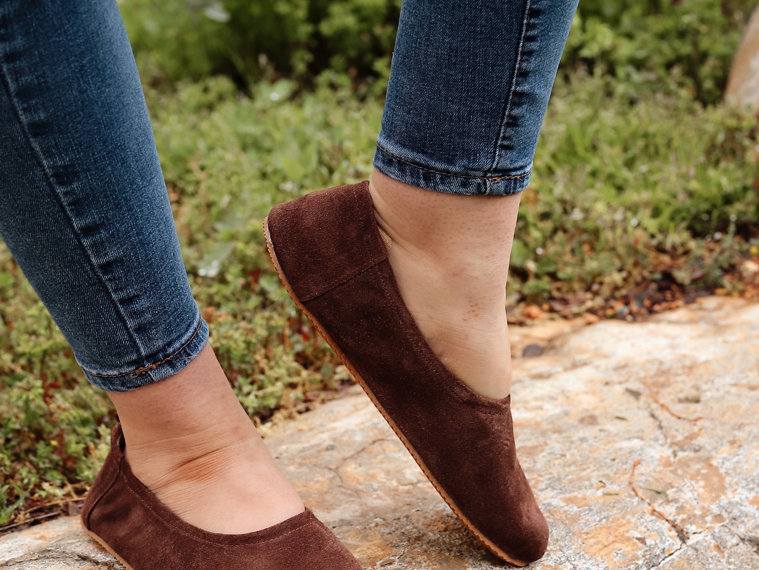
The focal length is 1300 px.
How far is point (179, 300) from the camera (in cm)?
68.3
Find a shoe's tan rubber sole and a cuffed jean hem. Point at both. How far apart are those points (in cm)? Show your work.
Shoe's tan rubber sole: at (384, 415), depth ≈ 74.5 cm
Cuffed jean hem: at (448, 178), depth ≈ 67.8 cm
Offset in the image plane ≈ 13.9 cm
Depth offset = 74.5 - 67.8 = 6.7 cm
Distance = √(offset in the image plane² + depth offset²) = √(13.9² + 6.7²) = 15.4 cm
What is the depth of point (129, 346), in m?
0.668
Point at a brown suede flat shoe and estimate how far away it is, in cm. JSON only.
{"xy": [404, 366], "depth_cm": 72.4}
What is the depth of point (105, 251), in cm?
64.9
